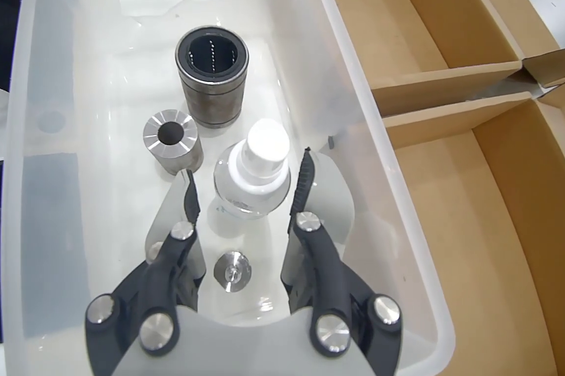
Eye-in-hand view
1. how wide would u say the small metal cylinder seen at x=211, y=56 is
The small metal cylinder seen at x=211, y=56: about 0.047 m.
